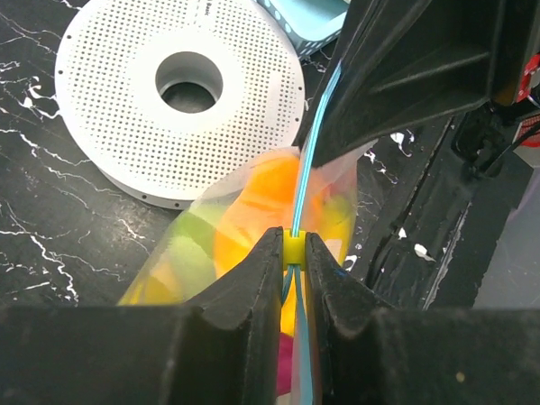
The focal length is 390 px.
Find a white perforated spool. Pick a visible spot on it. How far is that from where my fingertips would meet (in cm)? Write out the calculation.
Where the fingertips would meet: at (292, 238), depth ≈ 14.9 cm
White perforated spool: at (163, 150), depth ≈ 30.6 cm
Forward = object depth − fingertip depth = 30.6 − 14.9 = 15.7 cm
Right of the fingertips ≈ -10.4 cm
Down from the fingertips ≈ -5.1 cm
Distance = √(forward² + right² + down²) = √(15.7² + (-10.4)² + (-5.1)²) = 19.5 cm
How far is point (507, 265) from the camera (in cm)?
46.3
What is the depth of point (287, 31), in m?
0.350
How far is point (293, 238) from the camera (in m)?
0.135
